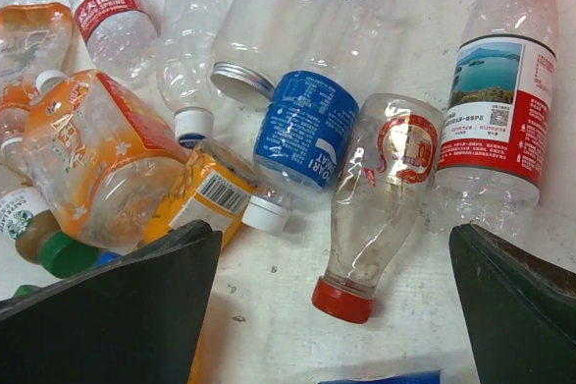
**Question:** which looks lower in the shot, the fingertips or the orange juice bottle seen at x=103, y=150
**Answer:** In the shot, the fingertips appear lower than the orange juice bottle seen at x=103, y=150.

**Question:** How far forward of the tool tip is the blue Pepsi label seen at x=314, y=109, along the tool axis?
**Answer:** Still 14.4 centimeters.

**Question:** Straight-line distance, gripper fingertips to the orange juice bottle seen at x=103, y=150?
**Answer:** Roughly 25.1 centimeters.

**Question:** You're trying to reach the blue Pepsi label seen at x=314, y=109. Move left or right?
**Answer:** Left.

